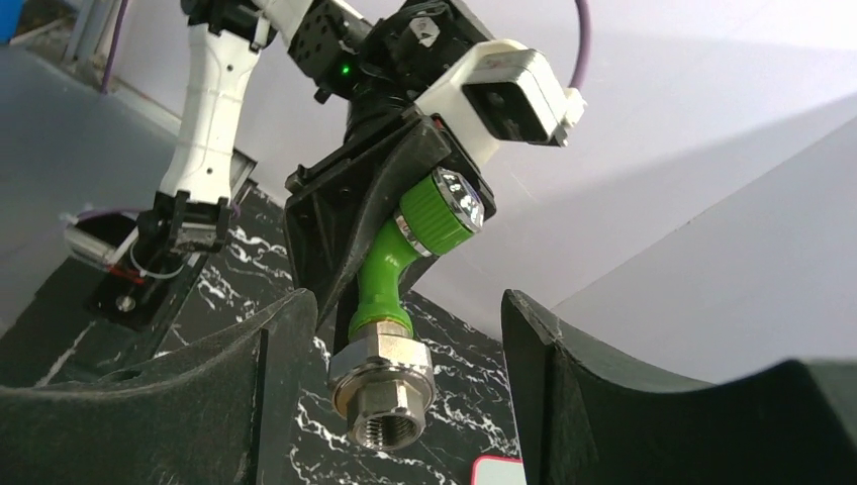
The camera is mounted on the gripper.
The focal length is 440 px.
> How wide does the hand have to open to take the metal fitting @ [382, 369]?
around 3.7 cm
